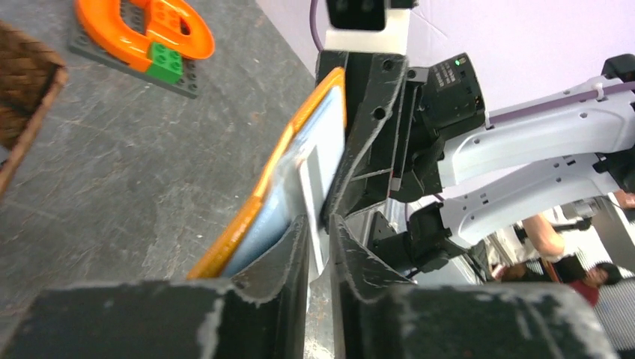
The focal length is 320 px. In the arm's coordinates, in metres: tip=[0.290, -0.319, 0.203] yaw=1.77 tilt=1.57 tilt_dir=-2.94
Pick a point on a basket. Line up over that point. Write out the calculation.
Basket: pixel (34, 76)
Going straight down, the gripper lands at: (143, 313)
Error right in the image ≈ -0.136 m
Error up in the image ≈ 0.112 m
Image right, in the arm's axes = (cos(yaw), sin(yaw)) = (cos(1.77), sin(1.77)) = (-0.198, 0.980)
Image up, in the arm's axes = (-sin(yaw), cos(yaw)) = (-0.980, -0.198)
Move = error right × image right + error up × image up = -0.136 × (-0.198, 0.980) + 0.112 × (-0.980, -0.198) = (-0.083, -0.155) m
Target = tip + move = (0.290, -0.319) + (-0.083, -0.155) = (0.207, -0.474) m
Length of the move = √((-0.083)² + (-0.155)²) = 0.176 m
Already lined up (within 0.02 m)? 0.176 ≥ 0.02, so no
